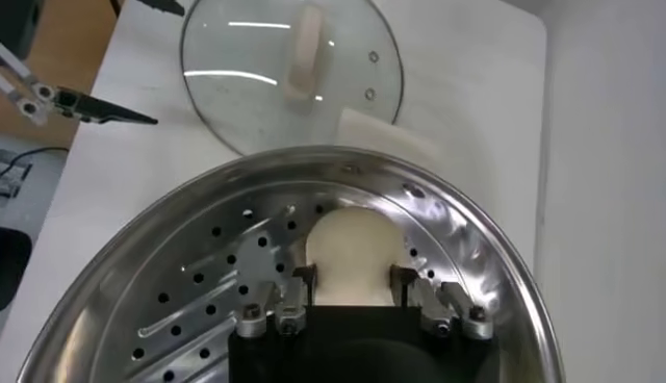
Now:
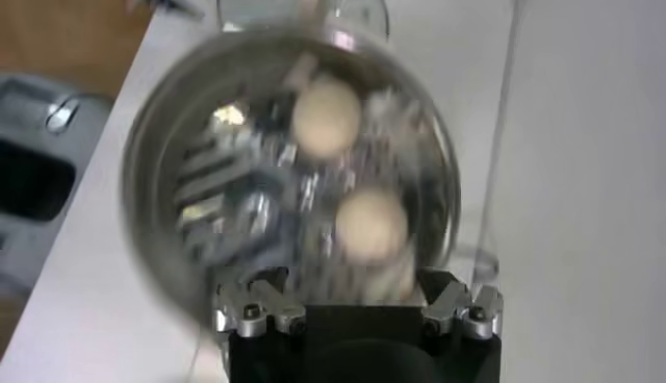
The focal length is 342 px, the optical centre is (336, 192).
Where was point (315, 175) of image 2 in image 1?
hidden
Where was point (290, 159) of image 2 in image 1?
hidden
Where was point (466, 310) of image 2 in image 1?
on the gripper
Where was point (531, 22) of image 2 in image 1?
[572, 52]
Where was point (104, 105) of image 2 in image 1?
[62, 161]
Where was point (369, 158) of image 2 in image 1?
hidden
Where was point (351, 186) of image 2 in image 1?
hidden
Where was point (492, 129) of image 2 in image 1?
[535, 190]
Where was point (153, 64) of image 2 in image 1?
[96, 155]
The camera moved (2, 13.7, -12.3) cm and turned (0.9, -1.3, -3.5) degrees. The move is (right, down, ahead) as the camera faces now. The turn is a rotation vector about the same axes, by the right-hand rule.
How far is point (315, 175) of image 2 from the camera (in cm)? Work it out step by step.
In image 1: hidden, so can't triangulate
Estimated depth ≈ 36.6 cm
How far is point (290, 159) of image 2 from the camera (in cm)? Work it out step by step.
In image 1: hidden, so can't triangulate
Estimated depth ≈ 36.1 cm
